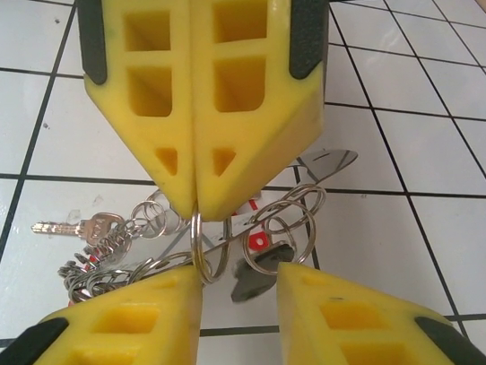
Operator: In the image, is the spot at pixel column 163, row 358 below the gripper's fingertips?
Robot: Yes.
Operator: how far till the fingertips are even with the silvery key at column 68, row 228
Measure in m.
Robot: Looks like 0.109 metres.
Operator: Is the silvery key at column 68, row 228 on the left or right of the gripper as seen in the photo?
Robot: For the silvery key at column 68, row 228, it's left.
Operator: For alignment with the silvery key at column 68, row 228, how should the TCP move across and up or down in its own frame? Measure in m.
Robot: It's 0.106 metres to the left and 0.068 metres down.
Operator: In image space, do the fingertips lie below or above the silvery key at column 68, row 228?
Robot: In the photo, the fingertips are below the silvery key at column 68, row 228.
